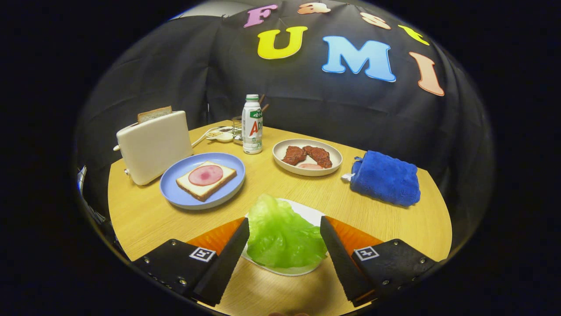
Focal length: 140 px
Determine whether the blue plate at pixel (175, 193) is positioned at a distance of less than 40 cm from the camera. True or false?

True

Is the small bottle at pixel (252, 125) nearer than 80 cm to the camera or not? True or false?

True

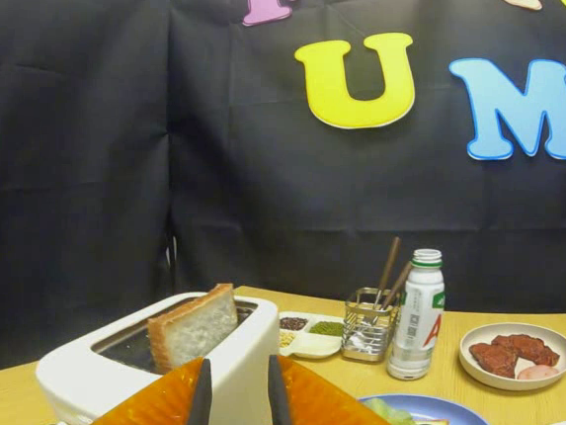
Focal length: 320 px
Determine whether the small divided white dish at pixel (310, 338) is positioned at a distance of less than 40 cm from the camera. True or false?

False

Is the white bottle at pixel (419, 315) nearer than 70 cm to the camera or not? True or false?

True

